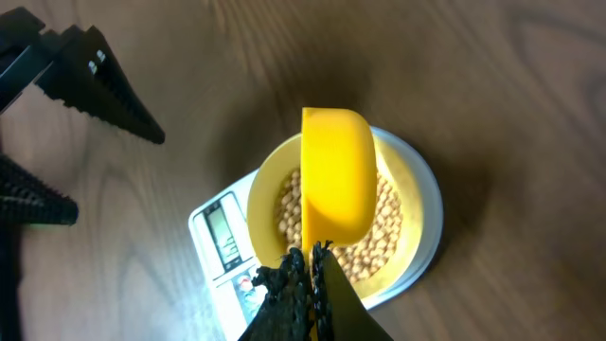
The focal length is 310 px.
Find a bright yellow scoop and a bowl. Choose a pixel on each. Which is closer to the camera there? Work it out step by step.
Bright yellow scoop: pixel (337, 145), depth ≈ 12.2 cm
Bowl: pixel (282, 160), depth ≈ 23.1 cm
Comparison: 12.2 < 23.1
Closer to the camera: bright yellow scoop
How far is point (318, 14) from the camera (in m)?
0.355
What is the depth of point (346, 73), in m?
0.323
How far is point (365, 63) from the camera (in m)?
0.319
